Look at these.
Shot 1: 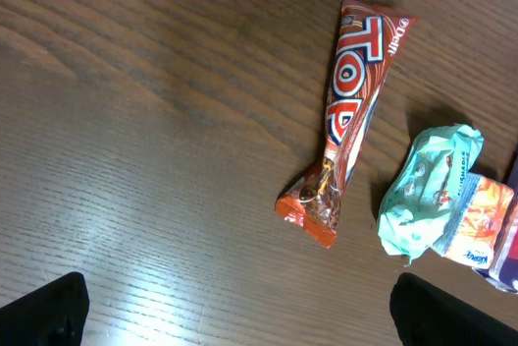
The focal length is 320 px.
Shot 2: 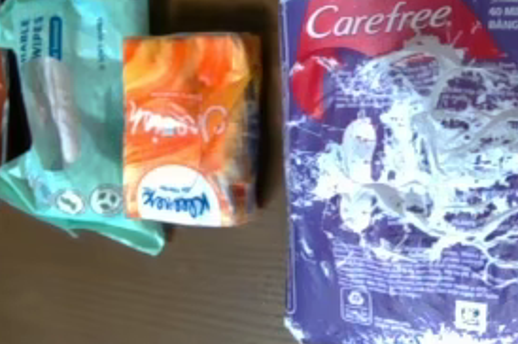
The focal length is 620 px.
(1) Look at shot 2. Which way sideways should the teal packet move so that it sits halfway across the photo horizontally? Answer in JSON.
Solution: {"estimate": "right"}
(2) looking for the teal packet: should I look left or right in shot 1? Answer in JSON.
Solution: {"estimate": "right"}
